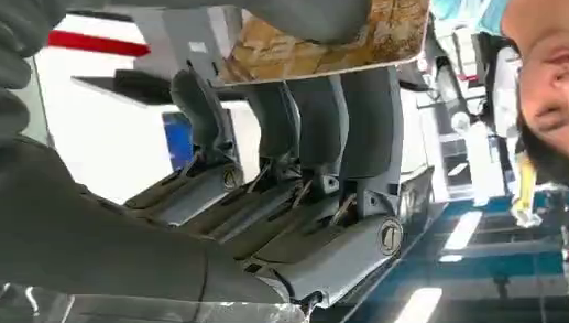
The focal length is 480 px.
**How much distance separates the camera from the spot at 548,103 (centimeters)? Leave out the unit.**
64.7

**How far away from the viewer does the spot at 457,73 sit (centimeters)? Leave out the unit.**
209.1

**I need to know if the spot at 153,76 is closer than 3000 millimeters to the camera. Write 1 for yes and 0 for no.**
1

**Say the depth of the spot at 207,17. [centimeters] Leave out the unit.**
147.1

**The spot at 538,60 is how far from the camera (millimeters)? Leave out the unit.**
659

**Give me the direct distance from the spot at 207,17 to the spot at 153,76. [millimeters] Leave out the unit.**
254

